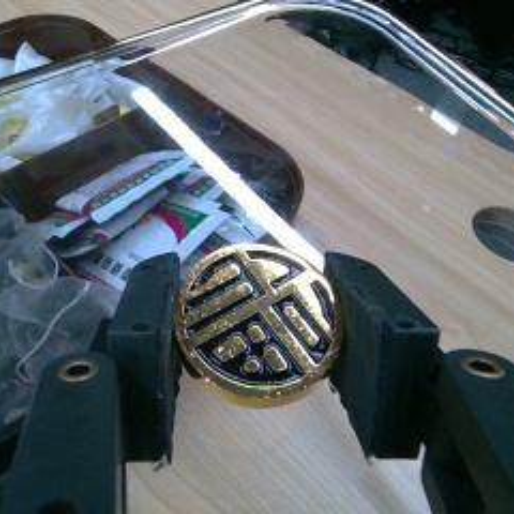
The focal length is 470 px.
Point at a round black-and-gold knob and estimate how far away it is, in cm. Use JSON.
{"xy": [258, 315], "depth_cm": 9.0}
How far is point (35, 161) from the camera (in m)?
0.254
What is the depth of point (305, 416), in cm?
22.7
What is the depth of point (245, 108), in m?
0.382
